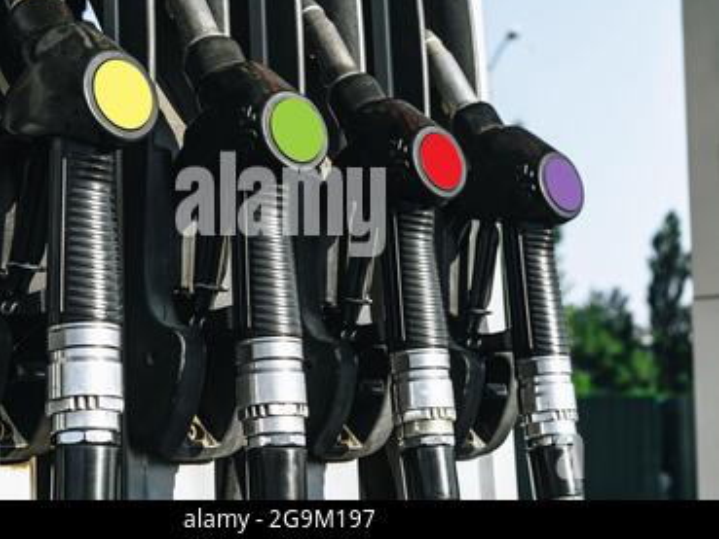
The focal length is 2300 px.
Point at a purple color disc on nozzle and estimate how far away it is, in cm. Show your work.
Location: (564, 183)
Opposite edges: (550, 156), (575, 213)
Apparent size = √((575 − 550)² + (213 − 156)²) = 62 px
Actual size ≈ 4.5 cm
Depth = focal length × actual size ÷ apparent size = 2300 × 4.5 ÷ 62 = 166.9 cm
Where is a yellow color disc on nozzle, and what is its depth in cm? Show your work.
Location: (123, 94)
Opposite edges: (106, 61), (143, 127)
Apparent size = √((143 − 106)² + (127 − 61)²) = 76 px
Actual size ≈ 4.8 cm
Depth = focal length × actual size ÷ apparent size = 2300 × 4.8 ÷ 76 = 145.3 cm
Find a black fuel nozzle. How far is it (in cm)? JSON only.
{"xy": [258, 257], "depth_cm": 150.6}
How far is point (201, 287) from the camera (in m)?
1.54
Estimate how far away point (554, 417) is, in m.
1.65
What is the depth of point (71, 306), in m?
1.43
